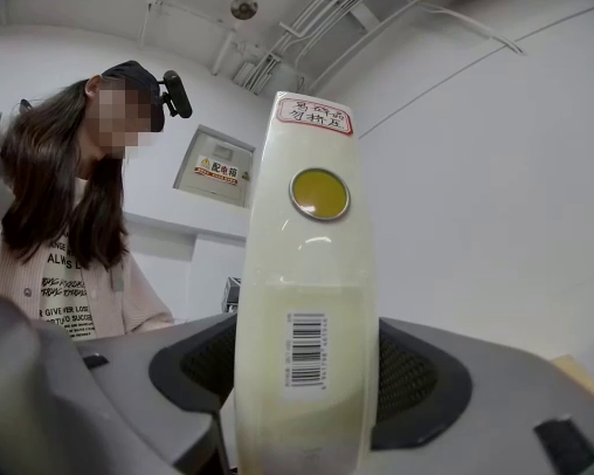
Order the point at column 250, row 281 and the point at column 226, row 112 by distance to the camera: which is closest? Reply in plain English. Out of the point at column 250, row 281 and the point at column 226, row 112, closest to the camera is the point at column 250, row 281.
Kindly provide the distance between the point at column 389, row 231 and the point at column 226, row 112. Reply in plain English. Between the point at column 389, row 231 and the point at column 226, row 112, the distance is 136.6 cm.
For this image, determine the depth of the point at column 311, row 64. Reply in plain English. The point at column 311, row 64 sits 111.0 cm from the camera.
